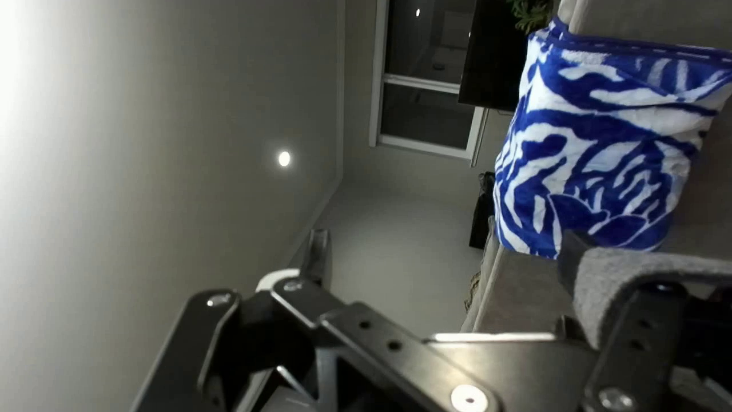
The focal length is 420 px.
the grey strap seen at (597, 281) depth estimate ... 0.13 meters
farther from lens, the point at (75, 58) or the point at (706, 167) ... the point at (75, 58)
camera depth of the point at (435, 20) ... 4.38 meters
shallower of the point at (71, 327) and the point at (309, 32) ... the point at (71, 327)
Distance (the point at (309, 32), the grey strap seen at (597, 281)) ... 3.92 meters
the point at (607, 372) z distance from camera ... 0.08 meters
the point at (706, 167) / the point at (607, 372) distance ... 1.31 meters
